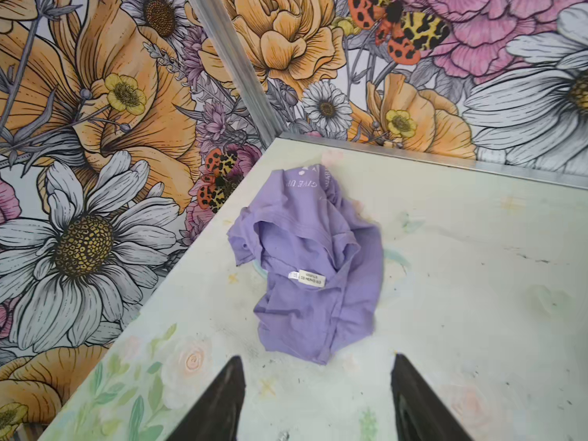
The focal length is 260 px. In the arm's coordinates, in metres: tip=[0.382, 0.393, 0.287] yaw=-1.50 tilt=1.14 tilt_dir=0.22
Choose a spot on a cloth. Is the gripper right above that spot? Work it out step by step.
Cloth: pixel (307, 256)
Going straight down, the gripper lands at: (390, 414)
Gap right in the image ~ -0.083 m
Gap up in the image ~ 0.175 m
Image right, in the arm's axes = (cos(yaw), sin(yaw)) = (cos(-1.50), sin(-1.50)) = (0.071, -0.997)
Image up, in the arm's axes = (-sin(yaw), cos(yaw)) = (0.997, 0.071)
Move = gap right * image right + gap up * image up = -0.083 * (0.071, -0.997) + 0.175 * (0.997, 0.071) = (0.169, 0.095) m
New position = tip + move = (0.382, 0.393) + (0.169, 0.095) = (0.551, 0.488) m
Length of the move = sqrt(0.169**2 + 0.095**2) = 0.194 m
Lined up (within 0.02 m)? 0.194 >= 0.02, so no
